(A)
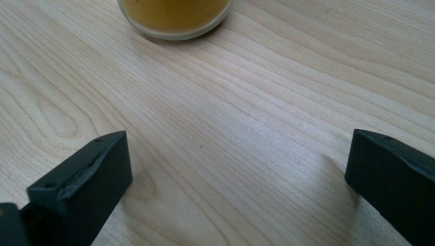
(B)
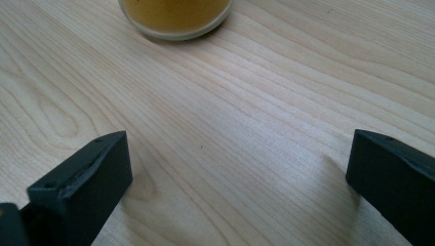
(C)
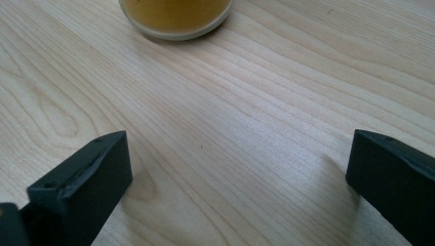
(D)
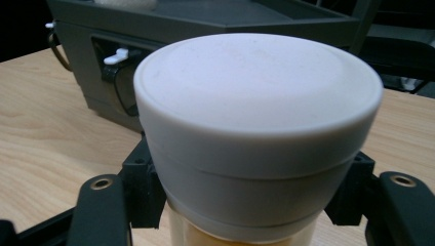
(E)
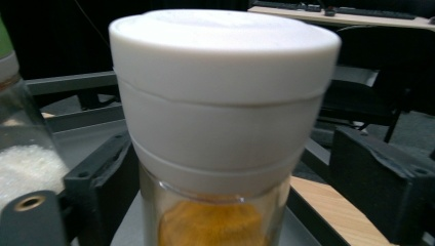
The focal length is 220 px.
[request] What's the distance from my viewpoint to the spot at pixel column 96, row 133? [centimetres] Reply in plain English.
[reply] The camera sees the spot at pixel column 96, row 133 at a depth of 23.6 centimetres.
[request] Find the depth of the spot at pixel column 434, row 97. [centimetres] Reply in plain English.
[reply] Measured from the camera, the spot at pixel column 434, row 97 is 178.1 centimetres away.
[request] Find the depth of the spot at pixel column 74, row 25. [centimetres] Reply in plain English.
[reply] In this image, the depth of the spot at pixel column 74, row 25 is roughly 104.1 centimetres.
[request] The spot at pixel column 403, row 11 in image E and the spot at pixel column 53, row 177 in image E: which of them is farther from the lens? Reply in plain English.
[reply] Comparing the spot at pixel column 53, row 177 in image E and the spot at pixel column 403, row 11 in image E, the more distant object is the spot at pixel column 403, row 11 in image E.
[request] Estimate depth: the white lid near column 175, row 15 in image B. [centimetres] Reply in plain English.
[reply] The camera is separated from the white lid near column 175, row 15 in image B by 10.4 centimetres.
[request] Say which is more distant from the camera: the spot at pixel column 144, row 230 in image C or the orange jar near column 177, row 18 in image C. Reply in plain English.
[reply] Comparing the spot at pixel column 144, row 230 in image C with the orange jar near column 177, row 18 in image C, the object at greater depth is the orange jar near column 177, row 18 in image C.
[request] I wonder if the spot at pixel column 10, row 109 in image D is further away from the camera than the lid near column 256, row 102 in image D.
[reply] Yes.
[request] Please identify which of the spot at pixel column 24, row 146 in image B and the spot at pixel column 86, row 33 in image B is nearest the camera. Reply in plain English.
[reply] For the spot at pixel column 24, row 146 in image B versus the spot at pixel column 86, row 33 in image B, closer to the camera is the spot at pixel column 24, row 146 in image B.
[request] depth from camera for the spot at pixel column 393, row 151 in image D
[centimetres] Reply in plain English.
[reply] The spot at pixel column 393, row 151 in image D is at a depth of 24.2 centimetres.
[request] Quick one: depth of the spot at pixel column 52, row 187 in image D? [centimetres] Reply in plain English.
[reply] The spot at pixel column 52, row 187 in image D sits 21.0 centimetres from the camera.
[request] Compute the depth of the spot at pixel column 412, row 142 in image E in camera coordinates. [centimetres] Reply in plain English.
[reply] The spot at pixel column 412, row 142 in image E lies at roughly 169.4 centimetres from the camera.
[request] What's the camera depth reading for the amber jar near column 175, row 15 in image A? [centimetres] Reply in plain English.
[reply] The distance from the camera to the amber jar near column 175, row 15 in image A is 10.6 centimetres.
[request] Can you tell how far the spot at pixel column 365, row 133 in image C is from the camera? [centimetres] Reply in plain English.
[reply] The spot at pixel column 365, row 133 in image C appears at a camera distance of 7.6 centimetres.
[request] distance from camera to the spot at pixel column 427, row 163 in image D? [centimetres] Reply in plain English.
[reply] The distance from the camera to the spot at pixel column 427, row 163 in image D is 22.7 centimetres.
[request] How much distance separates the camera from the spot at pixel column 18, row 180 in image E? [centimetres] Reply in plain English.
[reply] From where the picture was taken, the spot at pixel column 18, row 180 in image E is about 11.2 centimetres away.
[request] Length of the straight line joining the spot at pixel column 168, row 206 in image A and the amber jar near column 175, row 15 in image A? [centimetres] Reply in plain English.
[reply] The distance from the spot at pixel column 168, row 206 in image A to the amber jar near column 175, row 15 in image A is 8.6 centimetres.
